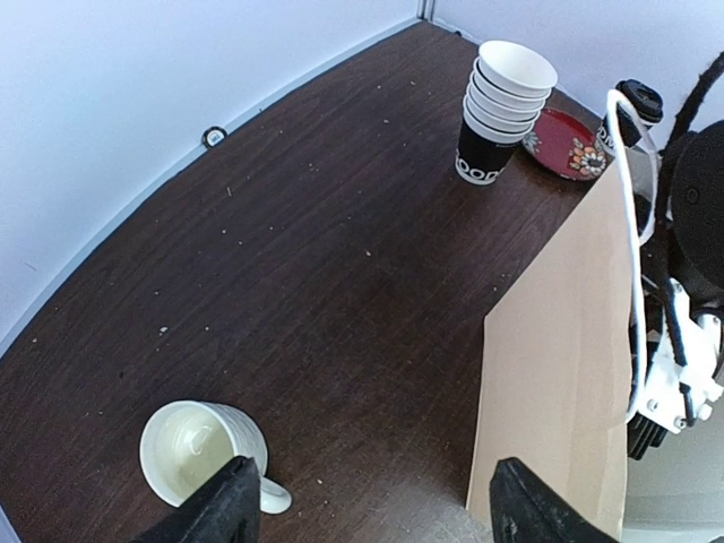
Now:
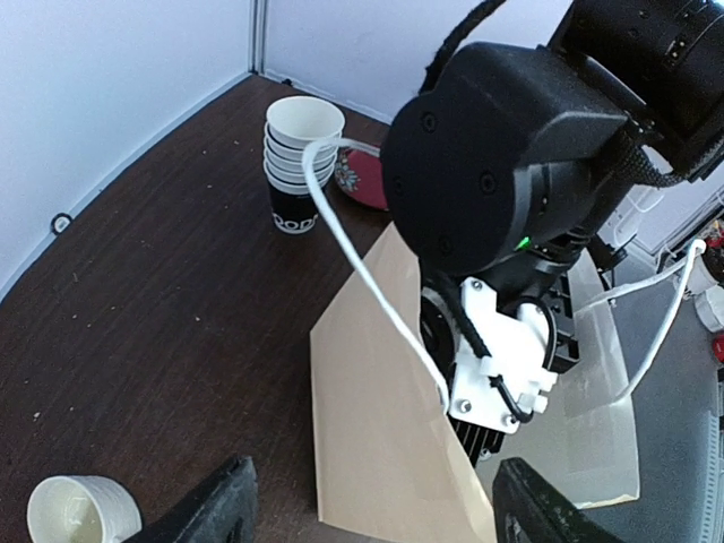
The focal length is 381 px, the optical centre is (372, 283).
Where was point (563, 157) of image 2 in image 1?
moved
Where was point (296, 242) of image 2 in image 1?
[478, 193]
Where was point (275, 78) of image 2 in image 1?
[446, 28]
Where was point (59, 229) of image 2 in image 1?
[211, 142]
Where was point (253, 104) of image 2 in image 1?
[427, 49]
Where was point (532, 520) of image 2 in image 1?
on the gripper
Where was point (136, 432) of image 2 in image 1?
[280, 364]
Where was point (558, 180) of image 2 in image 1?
moved
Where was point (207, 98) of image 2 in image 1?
[377, 37]
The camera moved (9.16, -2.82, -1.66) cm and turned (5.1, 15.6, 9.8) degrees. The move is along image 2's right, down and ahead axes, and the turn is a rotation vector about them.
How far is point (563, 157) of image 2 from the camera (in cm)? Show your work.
In image 1: it moved, so can't triangulate
Depth: about 9.7 cm
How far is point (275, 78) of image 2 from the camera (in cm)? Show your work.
In image 1: (446, 28)
Lens distortion: too large to triangulate
Depth: about 77.7 cm
